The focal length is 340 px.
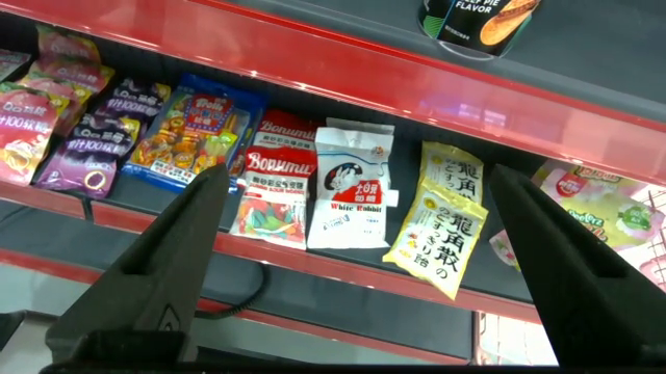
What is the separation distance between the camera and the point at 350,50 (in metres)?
0.219

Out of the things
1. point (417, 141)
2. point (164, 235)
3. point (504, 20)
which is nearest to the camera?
point (164, 235)

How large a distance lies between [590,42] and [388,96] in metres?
0.158

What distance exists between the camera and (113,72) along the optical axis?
2.190ft

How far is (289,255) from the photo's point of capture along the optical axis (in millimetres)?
580

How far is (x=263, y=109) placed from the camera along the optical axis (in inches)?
26.82

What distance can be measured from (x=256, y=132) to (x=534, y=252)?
604mm

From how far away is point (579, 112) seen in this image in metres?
0.225

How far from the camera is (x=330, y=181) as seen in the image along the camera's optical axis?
600mm

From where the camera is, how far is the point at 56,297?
2.939 feet

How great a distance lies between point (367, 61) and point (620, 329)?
0.631ft

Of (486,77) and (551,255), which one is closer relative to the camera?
(551,255)

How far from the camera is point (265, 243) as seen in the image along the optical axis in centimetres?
57.3

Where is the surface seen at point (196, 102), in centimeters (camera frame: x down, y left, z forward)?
(-16.1, 25.3, 63.5)

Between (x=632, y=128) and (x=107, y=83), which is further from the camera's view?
(x=107, y=83)

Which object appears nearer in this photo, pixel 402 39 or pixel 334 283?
pixel 402 39

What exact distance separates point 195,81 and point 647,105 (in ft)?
2.155

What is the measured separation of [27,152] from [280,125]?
42.1 centimetres

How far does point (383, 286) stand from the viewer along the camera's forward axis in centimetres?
60.3

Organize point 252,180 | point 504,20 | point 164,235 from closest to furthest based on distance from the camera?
1. point 164,235
2. point 504,20
3. point 252,180

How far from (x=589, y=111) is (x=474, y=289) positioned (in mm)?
448

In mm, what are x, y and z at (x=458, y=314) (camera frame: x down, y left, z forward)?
(357, -357, 964)

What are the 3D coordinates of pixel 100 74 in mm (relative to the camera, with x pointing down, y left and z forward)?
(-223, 450, 659)
